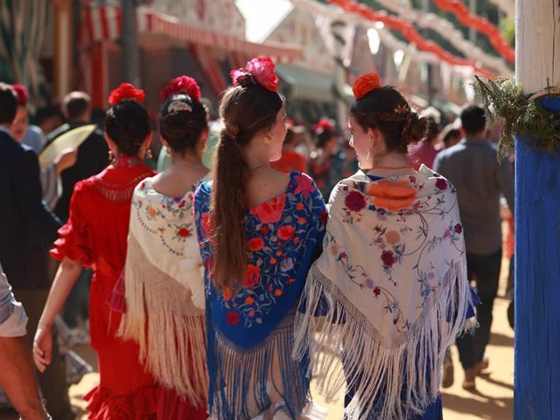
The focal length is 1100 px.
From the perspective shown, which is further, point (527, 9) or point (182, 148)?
point (182, 148)

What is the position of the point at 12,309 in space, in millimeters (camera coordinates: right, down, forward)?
(-975, 363, 4026)

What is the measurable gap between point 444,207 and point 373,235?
0.29m

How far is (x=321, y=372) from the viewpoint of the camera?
13.0ft

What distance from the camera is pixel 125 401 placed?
16.0ft

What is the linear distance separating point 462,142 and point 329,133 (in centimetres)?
547

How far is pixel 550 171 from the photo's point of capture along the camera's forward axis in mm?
4064

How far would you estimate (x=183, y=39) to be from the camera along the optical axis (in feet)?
56.1

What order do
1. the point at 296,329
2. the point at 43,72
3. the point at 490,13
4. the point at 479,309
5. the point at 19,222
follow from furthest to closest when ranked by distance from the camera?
the point at 490,13, the point at 43,72, the point at 479,309, the point at 19,222, the point at 296,329

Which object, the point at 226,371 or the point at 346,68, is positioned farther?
the point at 346,68

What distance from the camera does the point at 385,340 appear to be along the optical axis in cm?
392

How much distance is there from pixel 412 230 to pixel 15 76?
10485 millimetres

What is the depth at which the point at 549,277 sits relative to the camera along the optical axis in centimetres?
411

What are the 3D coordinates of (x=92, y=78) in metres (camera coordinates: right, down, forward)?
(-2.62, -1.83, 15.39)

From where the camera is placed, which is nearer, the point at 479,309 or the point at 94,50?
the point at 479,309

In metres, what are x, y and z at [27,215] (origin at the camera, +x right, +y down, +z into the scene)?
(-1.38, 0.03, 6.01)

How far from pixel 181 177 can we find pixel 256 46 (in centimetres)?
1489

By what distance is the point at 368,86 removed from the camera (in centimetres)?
407

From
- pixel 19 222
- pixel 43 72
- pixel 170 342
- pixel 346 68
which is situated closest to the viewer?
pixel 170 342

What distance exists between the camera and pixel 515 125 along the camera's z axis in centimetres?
408

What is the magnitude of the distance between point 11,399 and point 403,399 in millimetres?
1439

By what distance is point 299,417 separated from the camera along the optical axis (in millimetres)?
3884

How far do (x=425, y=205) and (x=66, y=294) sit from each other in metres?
1.85
